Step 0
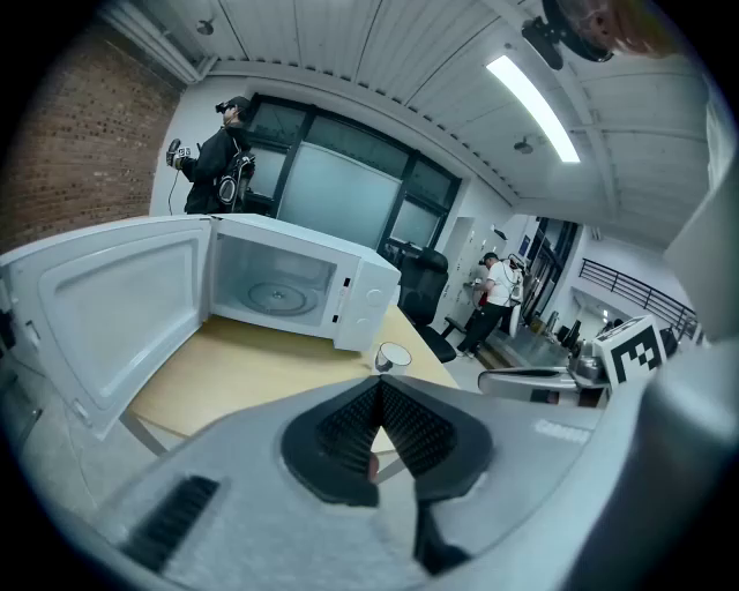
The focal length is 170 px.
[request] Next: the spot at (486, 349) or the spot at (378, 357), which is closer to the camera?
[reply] Closer: the spot at (378, 357)
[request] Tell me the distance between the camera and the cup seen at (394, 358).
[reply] 1.2 feet, roughly.
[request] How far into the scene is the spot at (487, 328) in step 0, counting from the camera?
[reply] I'd say 6.8 feet.
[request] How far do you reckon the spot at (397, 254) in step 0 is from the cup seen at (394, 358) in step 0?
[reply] Around 8.5 feet, point to point.
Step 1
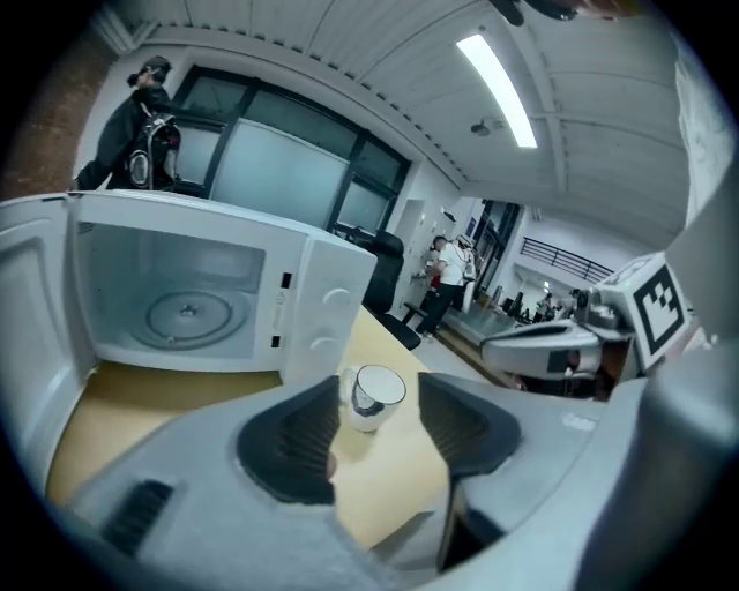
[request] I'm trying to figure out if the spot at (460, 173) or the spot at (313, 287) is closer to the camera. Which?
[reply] Pretty sure it's the spot at (313, 287).
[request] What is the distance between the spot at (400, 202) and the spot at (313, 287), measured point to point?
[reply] Approximately 9.3 feet.
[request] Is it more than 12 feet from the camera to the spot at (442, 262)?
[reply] no
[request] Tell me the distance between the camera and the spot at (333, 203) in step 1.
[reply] About 7.5 feet.
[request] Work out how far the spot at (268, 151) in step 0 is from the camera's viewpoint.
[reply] Around 5.9 feet.
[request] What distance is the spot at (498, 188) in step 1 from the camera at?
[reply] Depth: 7.5 feet.
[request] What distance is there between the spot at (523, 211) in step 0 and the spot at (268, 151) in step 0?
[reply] Around 13.7 feet, point to point.
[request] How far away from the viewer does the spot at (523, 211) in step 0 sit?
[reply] The camera is 7.7 feet from the spot at (523, 211) in step 0.
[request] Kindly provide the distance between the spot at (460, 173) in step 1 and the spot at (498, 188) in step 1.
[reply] roughly 2.4 feet
